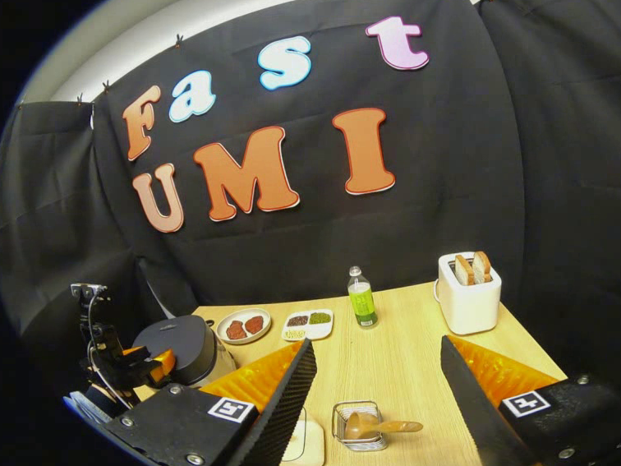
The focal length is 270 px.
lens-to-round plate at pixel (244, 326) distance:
837 millimetres
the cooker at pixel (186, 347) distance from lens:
457 millimetres
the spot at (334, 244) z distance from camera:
897 millimetres
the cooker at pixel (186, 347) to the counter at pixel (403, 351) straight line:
491 millimetres
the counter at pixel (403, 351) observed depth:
542 millimetres
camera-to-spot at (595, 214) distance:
383 millimetres
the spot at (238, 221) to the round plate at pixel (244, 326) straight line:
419 millimetres
